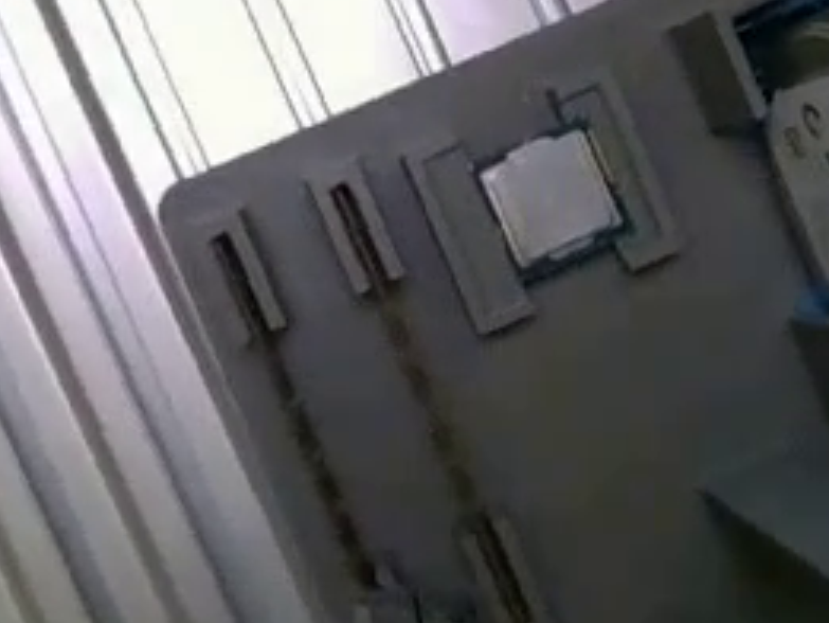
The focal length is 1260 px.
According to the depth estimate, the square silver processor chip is 35.8 cm from the camera.
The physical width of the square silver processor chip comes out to 3.3 cm.
